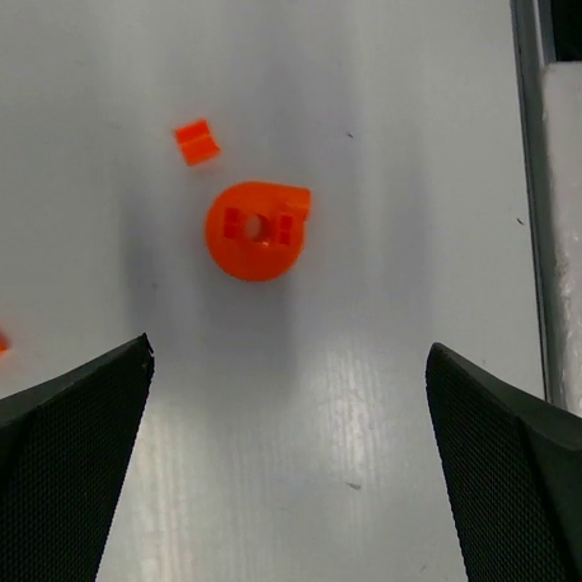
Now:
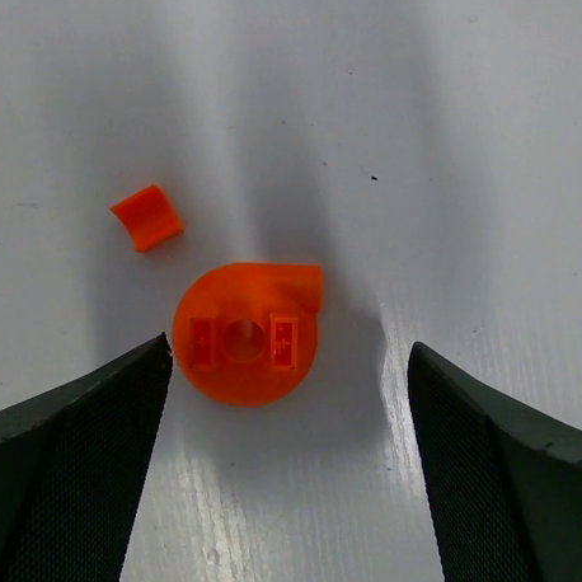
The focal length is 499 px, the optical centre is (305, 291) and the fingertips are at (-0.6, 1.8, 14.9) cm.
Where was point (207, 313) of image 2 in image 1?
[236, 205]
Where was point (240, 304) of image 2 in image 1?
[257, 204]
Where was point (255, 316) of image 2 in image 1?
[266, 213]
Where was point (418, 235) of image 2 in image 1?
[376, 176]
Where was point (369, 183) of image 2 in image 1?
[346, 138]
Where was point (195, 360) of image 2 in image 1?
[224, 234]
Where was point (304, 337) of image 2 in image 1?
[296, 232]
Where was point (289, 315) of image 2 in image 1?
[289, 214]
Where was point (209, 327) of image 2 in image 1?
[237, 214]
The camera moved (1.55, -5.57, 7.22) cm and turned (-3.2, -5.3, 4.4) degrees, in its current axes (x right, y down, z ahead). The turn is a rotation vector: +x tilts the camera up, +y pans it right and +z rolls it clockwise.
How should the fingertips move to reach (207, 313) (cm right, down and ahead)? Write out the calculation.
Same point in image 1: (236, 205)
Lens distortion: small
Without the rotation = (236, 205) rotated by (3.2, 5.3, -4.4) degrees = (275, 181)
Parallax in y = 181 − 313 = -132 px
Pixels from centre = 181 − 291 = -110 px
Depth = (focal length × move down − pixels from centre × move ahead) ÷ parallax = (499 × (-5.57) − (-110) × 7.22) ÷ (-132) = (-2779.43 − (-794.2)) ÷ (-132) = -1985.23 ÷ (-132) = 15.0 cm
Right of the camera = (x − centre x) × depth ÷ focal length = (207 − 305) × 15.0 ÷ 499 = -2.9 cm
Down from the camera = (y − centre y) × depth ÷ focal length = (313 − 291) × 15.0 ÷ 499 = 0.7 cm
Offset = (right, down, depth) − fingertips = (-2.9, 0.7, 15.0) − (-0.6, 1.8, 14.9) = (-2.3, -1.1, 0.1) cm
If I closed now, would that point be between the fingertips? maybe
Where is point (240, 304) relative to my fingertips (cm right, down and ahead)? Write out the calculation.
Same point in image 1: (257, 204)
Lens distortion: small
Without the rotation = (257, 204) rotated by (3.2, 5.3, -4.4) degrees = (295, 178)
Parallax in y = 178 − 304 = -126 px
Pixels from centre = 178 − 291 = -113 px
Depth = (focal length × move down − pixels from centre × move ahead) ÷ parallax = (499 × (-5.57) − (-113) × 7.22) ÷ (-126) = (-2779.43 − (-815.86)) ÷ (-126) = -1963.57 ÷ (-126) = 15.6 cm
Right of the camera = (x − centre x) × depth ÷ focal length = (240 − 305) × 15.6 ÷ 499 = -2.0 cm
Down from the camera = (y − centre y) × depth ÷ focal length = (304 − 291) × 15.6 ÷ 499 = 0.4 cm
Offset = (right, down, depth) − fingertips = (-2.0, 0.4, 15.6) − (-0.6, 1.8, 14.9) = (-1.4, -1.4, 0.7) cm
If I closed now, would that point be between the fingertips? maybe
